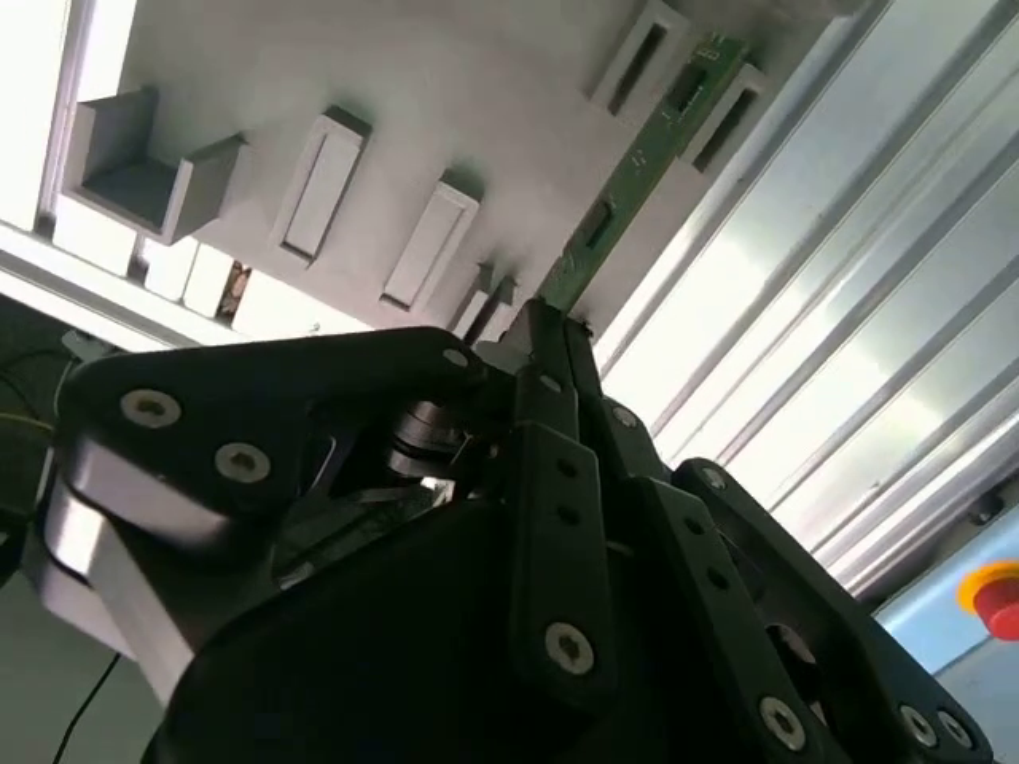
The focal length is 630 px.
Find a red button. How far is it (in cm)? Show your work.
Position in the image: (995, 604)
Endpoints: (995, 581), (995, 637)
Apparent span = 637 − 581 = 56 px
True span ≈ 2.5 cm
Distance = focal length × true span ÷ apparent span = 630 × 2.5 ÷ 56 = 28.1 cm
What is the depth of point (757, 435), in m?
0.302
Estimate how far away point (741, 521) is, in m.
0.114
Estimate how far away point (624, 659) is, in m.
0.077
